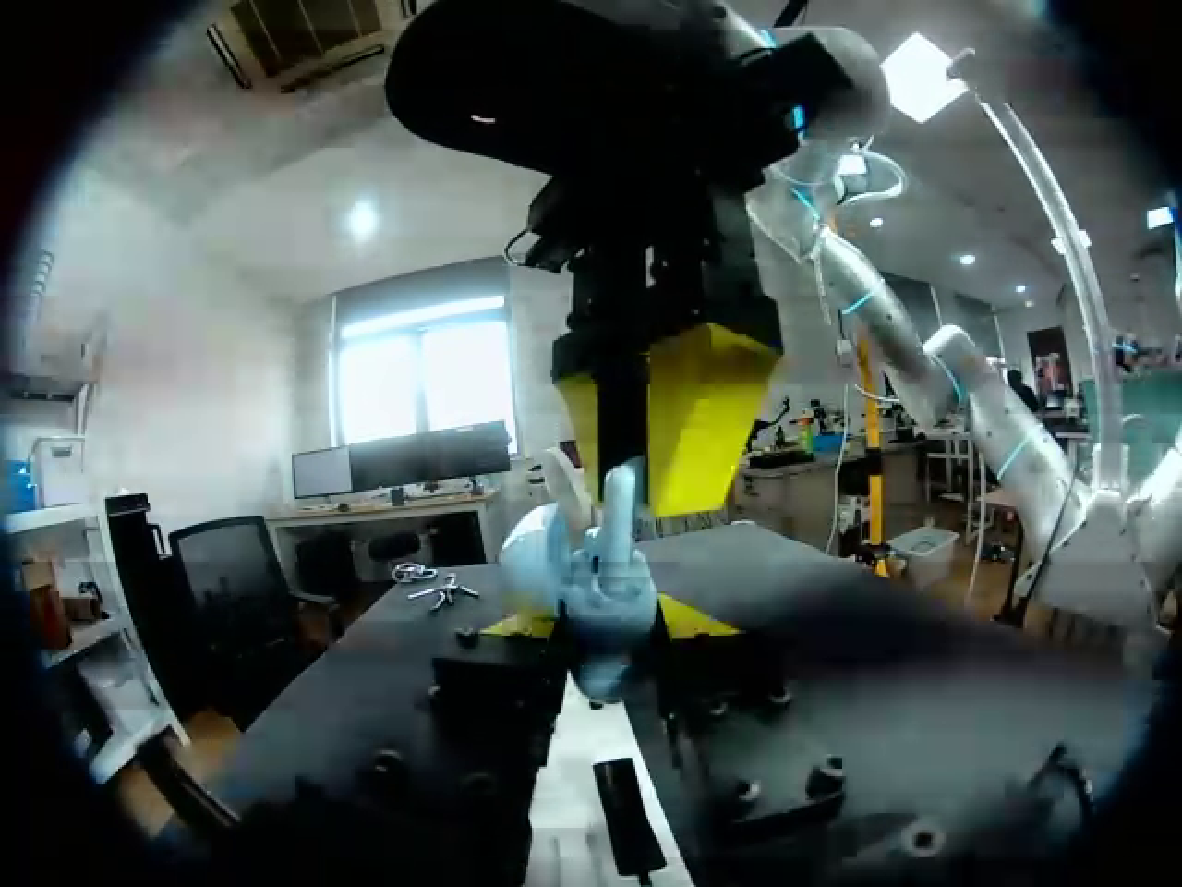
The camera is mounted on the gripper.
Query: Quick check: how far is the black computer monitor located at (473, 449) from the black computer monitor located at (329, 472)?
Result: 44.2 inches
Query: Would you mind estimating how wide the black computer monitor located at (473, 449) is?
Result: 11.6 inches
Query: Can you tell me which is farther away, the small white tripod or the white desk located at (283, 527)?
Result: the white desk
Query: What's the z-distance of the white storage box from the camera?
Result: 47.6 inches
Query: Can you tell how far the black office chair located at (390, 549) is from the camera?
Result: 68.5 inches
